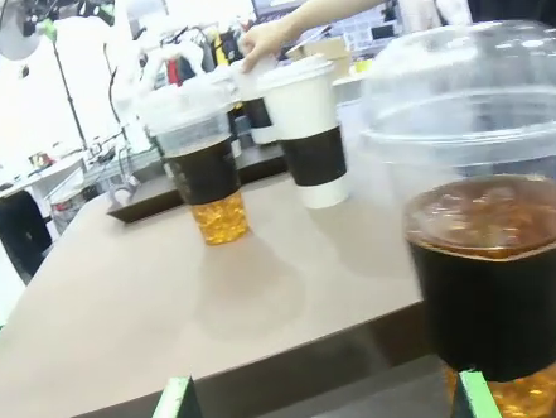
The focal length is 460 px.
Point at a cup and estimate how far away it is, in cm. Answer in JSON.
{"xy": [299, 94], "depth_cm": 46.4}
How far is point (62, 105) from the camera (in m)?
2.290
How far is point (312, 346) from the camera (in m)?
0.260
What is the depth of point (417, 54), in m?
0.138
